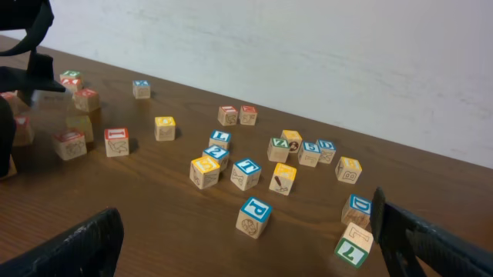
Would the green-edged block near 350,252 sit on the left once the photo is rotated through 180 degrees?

yes

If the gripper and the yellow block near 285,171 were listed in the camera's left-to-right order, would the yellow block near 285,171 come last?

yes

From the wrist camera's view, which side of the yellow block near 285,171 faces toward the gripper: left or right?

left

